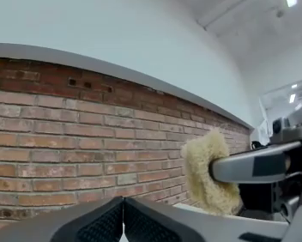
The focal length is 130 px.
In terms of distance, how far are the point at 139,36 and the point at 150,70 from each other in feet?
0.843

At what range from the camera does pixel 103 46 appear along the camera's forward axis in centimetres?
54.8

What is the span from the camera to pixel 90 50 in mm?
495

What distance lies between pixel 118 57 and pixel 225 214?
26.17 inches

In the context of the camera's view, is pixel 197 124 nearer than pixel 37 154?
No

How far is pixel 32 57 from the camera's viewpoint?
1.254ft

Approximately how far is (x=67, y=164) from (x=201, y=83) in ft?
3.736

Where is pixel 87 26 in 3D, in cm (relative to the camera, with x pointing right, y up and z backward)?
(-28.2, 47.3, -52.0)

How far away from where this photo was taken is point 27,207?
0.288 meters

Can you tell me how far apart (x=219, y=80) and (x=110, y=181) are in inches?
60.53

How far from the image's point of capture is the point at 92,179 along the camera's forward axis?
0.490 m

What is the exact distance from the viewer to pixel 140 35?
75.7cm

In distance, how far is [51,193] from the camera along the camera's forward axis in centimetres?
36.4

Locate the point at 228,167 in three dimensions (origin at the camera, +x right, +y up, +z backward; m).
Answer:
(0.081, -0.045, -0.123)

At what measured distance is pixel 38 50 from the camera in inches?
14.33

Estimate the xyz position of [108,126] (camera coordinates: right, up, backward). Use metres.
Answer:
(-0.207, -0.026, -0.611)

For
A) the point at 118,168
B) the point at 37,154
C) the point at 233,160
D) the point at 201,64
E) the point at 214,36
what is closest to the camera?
the point at 233,160

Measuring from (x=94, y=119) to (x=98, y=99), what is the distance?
11.3 centimetres

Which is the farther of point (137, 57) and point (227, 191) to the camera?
point (137, 57)

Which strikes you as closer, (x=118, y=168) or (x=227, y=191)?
(x=227, y=191)

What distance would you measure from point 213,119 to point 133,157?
3.624ft

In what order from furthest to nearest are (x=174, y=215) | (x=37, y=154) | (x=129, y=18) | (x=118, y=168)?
1. (x=129, y=18)
2. (x=118, y=168)
3. (x=37, y=154)
4. (x=174, y=215)

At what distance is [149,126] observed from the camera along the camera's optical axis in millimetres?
785
